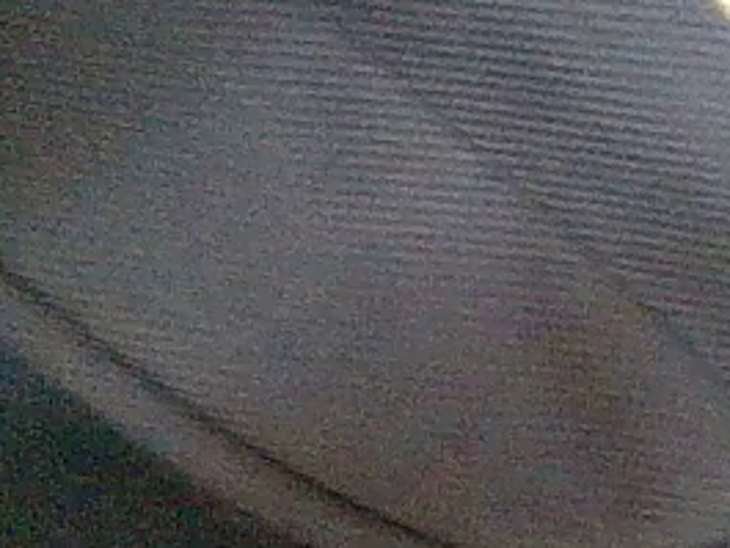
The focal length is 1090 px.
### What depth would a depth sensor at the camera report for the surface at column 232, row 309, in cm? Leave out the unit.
8.6

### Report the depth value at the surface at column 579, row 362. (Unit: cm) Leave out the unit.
8.3

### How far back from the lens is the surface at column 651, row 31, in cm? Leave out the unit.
7.6

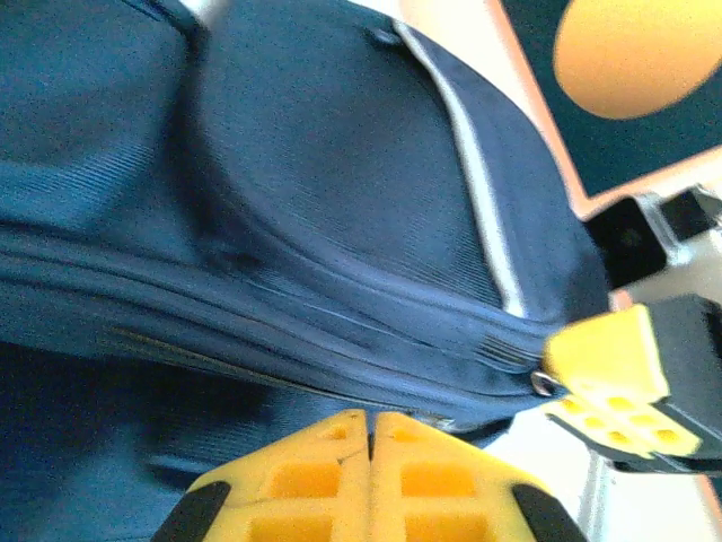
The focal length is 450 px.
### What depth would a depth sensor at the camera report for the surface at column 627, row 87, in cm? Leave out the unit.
52.9

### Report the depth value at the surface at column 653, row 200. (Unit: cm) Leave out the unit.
21.4

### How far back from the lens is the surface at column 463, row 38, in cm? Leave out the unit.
60.9

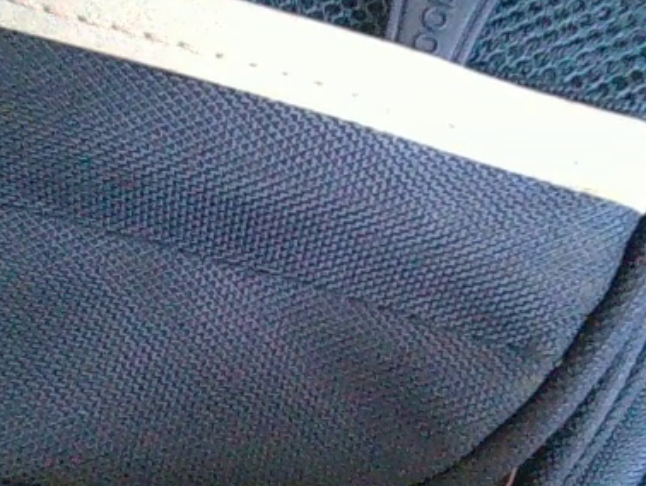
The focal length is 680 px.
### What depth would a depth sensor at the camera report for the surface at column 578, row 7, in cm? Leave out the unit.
8.1

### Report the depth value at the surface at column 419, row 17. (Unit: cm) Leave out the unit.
7.8

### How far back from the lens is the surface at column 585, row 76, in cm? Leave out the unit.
8.1

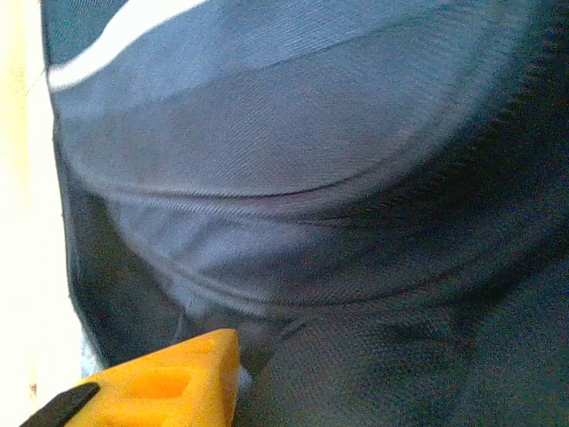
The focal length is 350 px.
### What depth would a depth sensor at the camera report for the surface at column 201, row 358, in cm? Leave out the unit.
7.3

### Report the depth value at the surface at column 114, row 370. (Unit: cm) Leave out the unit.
6.9

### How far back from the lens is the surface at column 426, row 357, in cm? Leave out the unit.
7.2

